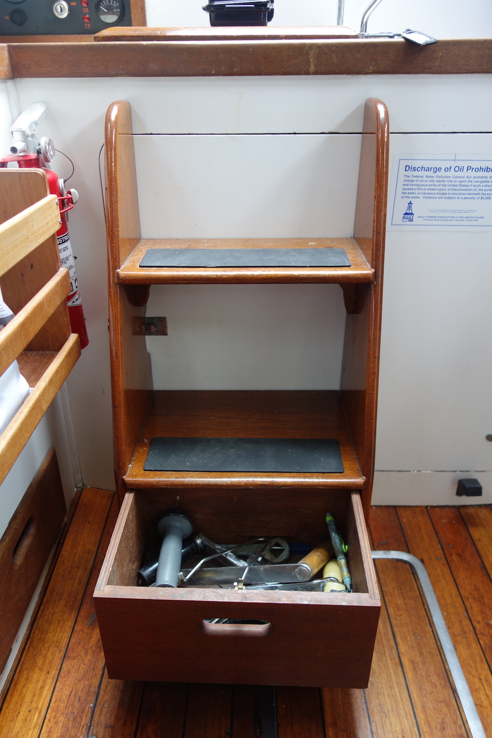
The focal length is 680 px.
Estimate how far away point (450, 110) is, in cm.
115.1
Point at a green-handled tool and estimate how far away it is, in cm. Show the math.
Position in the image: (339, 551)
Edge pixels: (328, 512), (350, 591)
Size in the image = sqrt((350 - 328)^2 + (591 - 512)^2) = 82 px
True size ≈ 14.0 cm
Depth = focal length * true size / size in the image = 680 * 14.0 / 82 = 116.1 cm
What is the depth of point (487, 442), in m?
1.460
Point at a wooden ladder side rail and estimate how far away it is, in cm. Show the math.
Position in the image: (367, 296)
Edge pixels: (367, 517), (375, 101)
Size in the image = sqrt((375 - 367)^2 + (517 - 101)^2) = 416 px
True size ≈ 68.9 cm
Depth = focal length * true size / size in the image = 680 * 68.9 / 416 = 112.6 cm
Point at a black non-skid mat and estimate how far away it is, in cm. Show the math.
Position in the image: (245, 258)
Edge pixels: (142, 260), (347, 257)
Size in the image = sqrt((347 - 142)^2 + (260 - 257)^2) = 205 px
True size ≈ 34.1 cm
Depth = focal length * true size / size in the image = 680 * 34.1 / 205 = 113.1 cm
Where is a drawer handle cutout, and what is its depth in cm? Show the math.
Position in the image: (237, 629)
Edge pixels: (200, 628), (272, 629)
Size in the image = sqrt((272 - 200)^2 + (629 - 628)^2) = 72 px
True size ≈ 10.2 cm
Depth = focal length * true size / size in the image = 680 * 10.2 / 72 = 96.3 cm
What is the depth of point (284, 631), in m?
0.945
